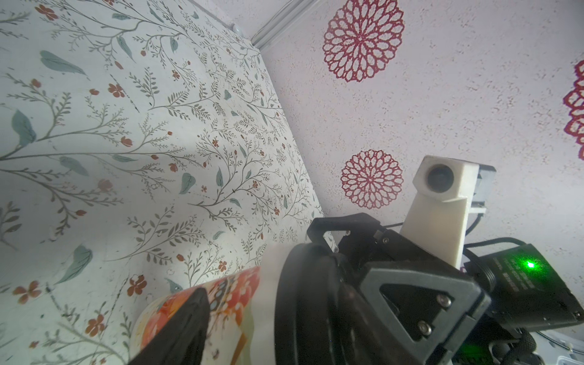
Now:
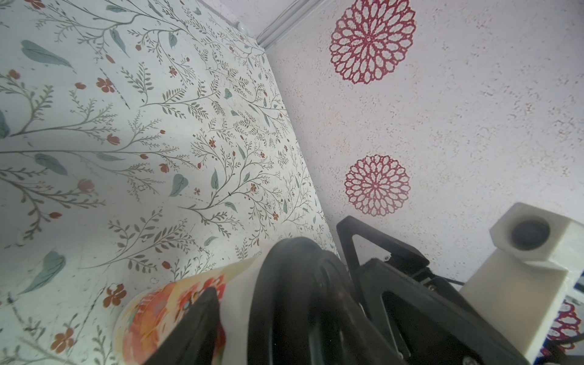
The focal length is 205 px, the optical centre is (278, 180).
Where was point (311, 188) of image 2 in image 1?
[309, 184]
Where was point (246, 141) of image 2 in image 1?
[246, 140]
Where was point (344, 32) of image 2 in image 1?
[336, 32]
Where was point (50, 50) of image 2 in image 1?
[65, 59]
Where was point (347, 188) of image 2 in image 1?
[343, 183]
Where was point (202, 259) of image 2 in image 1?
[211, 252]
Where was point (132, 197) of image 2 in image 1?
[147, 195]
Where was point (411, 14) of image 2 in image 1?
[400, 14]
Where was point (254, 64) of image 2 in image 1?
[250, 65]
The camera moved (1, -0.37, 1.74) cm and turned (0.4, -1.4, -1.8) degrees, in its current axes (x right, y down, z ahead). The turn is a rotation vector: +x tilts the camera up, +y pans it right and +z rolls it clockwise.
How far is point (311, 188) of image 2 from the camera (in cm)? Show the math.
Match in image 1: (309, 184)
Lens distortion: small
Corrected for the turn = (309, 184) rotated by (-0.4, 1.4, 1.8) degrees = (314, 187)
Shift in x = 314 − 311 = 3 px, too small to triangulate
Depth ≈ 53.3 cm
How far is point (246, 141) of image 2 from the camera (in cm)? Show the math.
Match in image 1: (246, 140)
Lens distortion: small
Corrected for the turn = (246, 140) rotated by (-0.4, 1.4, 1.8) degrees = (252, 141)
Shift in x = 252 − 246 = 6 px, too small to triangulate
Depth ≈ 37.8 cm
